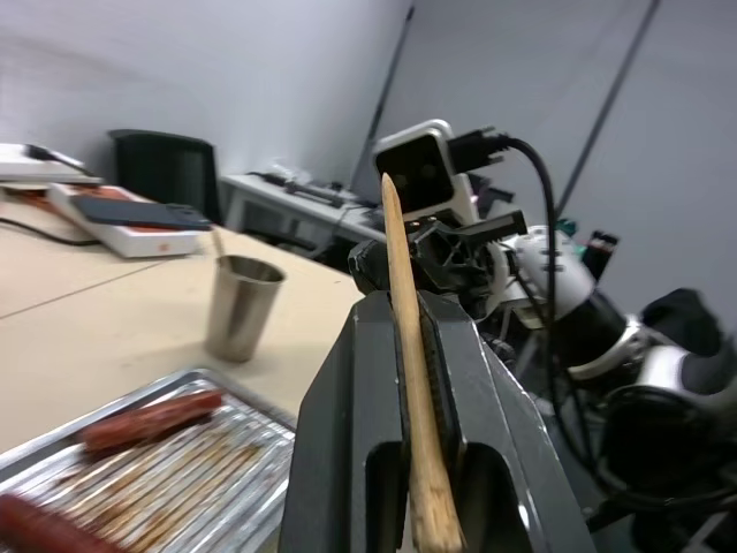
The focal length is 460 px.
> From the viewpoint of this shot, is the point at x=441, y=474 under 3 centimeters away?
no
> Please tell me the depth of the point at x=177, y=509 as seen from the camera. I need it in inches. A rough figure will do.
About 10 inches from the camera.
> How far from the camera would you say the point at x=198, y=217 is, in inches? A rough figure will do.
28 inches or so.
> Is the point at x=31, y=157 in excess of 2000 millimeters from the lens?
no
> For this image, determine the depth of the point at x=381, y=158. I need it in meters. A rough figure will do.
0.26 meters, roughly.
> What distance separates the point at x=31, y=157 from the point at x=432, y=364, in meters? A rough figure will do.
About 0.92 meters apart.
